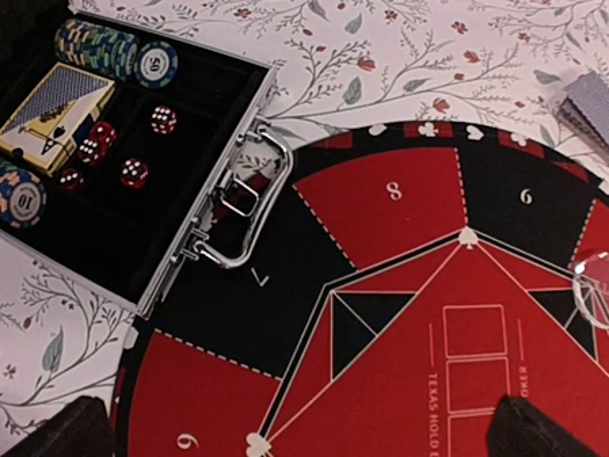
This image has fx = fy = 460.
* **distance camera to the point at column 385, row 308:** 30.1 centimetres.
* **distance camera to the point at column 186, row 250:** 27.9 centimetres.
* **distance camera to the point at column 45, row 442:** 7.1 centimetres.
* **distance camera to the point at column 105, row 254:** 28.2 centimetres.
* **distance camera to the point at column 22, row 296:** 28.7 centimetres.
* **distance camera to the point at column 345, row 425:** 27.1 centimetres.
